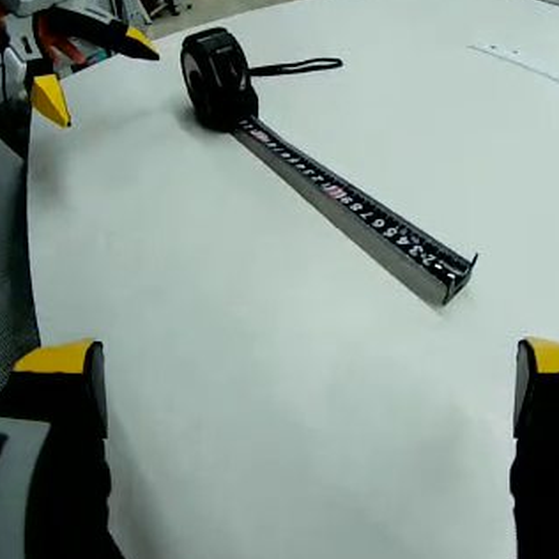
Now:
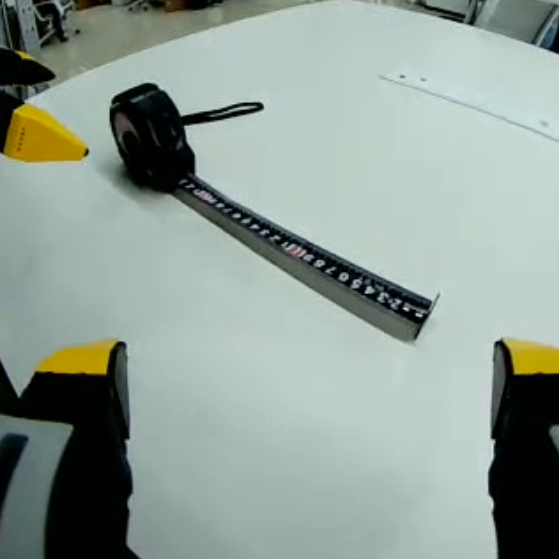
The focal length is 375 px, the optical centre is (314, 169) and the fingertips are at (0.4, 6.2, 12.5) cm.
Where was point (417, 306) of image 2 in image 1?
[452, 266]
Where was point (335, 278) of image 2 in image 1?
[369, 224]
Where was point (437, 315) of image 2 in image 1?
[477, 283]
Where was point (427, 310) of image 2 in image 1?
[462, 272]
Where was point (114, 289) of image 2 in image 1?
[156, 220]
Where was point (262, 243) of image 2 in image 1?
[305, 183]
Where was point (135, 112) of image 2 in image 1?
[199, 51]
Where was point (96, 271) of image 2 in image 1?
[140, 196]
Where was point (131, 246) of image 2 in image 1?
[179, 176]
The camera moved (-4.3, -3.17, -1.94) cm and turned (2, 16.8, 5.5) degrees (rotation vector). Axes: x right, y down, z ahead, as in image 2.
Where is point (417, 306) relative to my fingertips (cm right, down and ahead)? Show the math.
In image 1: (452, 266)
Lens distortion: large, but it mostly cancels out here
Corrected for the turn = (452, 266) rotated by (-2, -16.8, -5.5) degrees = (346, 266)
Shift in x = 346 - 417 = -71 px
Pixels from centre = 346 - 314 = 32 px
Depth = (focal length * move right - pixels from centre * move ahead) / shift = (375 * (-4.3) - 32 * (-1.94)) / (-71) = (-1612.5 - (-62.08)) / (-71) = -1550.42 / (-71) = 21.8 cm
Right of the camera: about 6.5 cm
Down from the camera: about 8.6 cm
From the fingertips = (right, down, depth) - fingertips = (6.5, 8.6, 21.8) - (0.4, 6.2, 12.5) = (6.1, 2.4, 9.3) cm
Would the fingertips close on that exact spot? no
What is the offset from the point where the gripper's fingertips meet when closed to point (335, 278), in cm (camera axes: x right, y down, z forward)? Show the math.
In image 1: (369, 224)
Lens distortion: small
Corrected for the turn = (369, 224) rotated by (-2, -16.8, -5.5) degrees = (264, 237)
Shift in x = 264 - 335 = -71 px
Pixels from centre = 264 - 314 = -50 px
Depth = (focal length * move right - pixels from centre * move ahead) / shift = (375 * (-4.3) - (-50) * (-1.94)) / (-71) = (-1612.5 - 97) / (-71) = -1709.5 / (-71) = 24.1 cm
Right of the camera: about 1.4 cm
Down from the camera: about 7.2 cm
From the fingertips = (right, down, depth) - fingertips = (1.4, 7.2, 24.1) - (0.4, 6.2, 12.5) = (1.0, 1.0, 11.6) cm
Would the fingertips close on that exact spot? no
